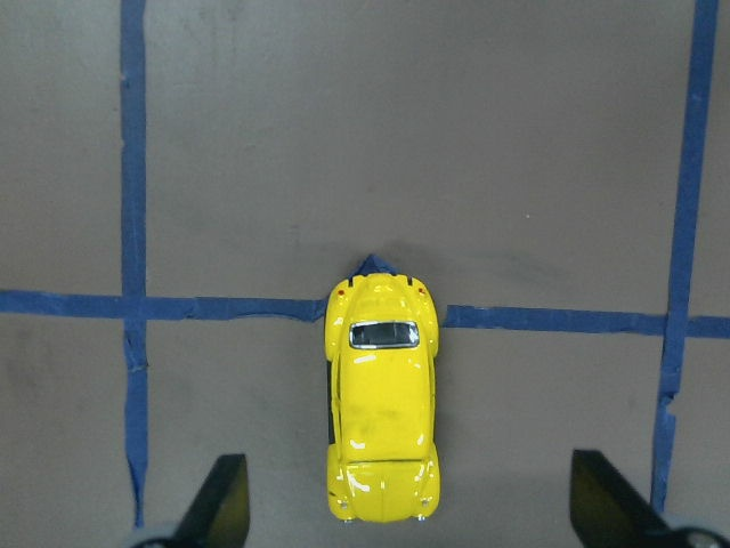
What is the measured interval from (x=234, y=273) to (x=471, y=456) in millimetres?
135

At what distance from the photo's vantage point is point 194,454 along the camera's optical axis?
0.238 metres

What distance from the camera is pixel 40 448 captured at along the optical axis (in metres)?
0.235

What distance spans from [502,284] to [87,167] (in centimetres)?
18.5

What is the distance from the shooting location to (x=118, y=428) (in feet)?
0.772

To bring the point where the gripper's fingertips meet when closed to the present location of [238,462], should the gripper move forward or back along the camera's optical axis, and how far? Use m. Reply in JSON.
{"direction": "back", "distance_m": 0.020}

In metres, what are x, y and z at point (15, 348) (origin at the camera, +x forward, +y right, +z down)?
(0.230, -0.157, 0.034)

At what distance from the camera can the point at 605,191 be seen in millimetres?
228

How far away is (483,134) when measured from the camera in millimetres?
225

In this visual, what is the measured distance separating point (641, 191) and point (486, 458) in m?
0.137

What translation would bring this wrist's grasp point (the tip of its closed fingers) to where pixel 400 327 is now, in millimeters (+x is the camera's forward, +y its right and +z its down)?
(44, 0, -38)

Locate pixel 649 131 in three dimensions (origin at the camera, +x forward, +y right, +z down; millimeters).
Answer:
(226, 119, -59)

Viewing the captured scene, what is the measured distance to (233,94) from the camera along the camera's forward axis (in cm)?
22.1

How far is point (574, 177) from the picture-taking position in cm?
22.7

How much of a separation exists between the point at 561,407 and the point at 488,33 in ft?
0.545

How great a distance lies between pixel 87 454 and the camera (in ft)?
0.775

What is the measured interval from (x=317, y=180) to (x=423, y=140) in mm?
48

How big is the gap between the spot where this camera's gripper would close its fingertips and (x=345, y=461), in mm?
53

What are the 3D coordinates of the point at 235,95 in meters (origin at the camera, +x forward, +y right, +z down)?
(0.221, -0.057, -0.073)

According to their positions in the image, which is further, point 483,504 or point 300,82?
point 483,504

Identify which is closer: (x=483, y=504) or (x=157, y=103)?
(x=157, y=103)

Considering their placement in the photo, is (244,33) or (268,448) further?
(268,448)

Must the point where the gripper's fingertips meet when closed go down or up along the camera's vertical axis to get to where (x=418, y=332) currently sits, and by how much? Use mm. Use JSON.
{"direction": "up", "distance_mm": 36}

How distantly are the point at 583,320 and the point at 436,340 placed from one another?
0.072m

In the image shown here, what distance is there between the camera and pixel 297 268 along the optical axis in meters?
0.230
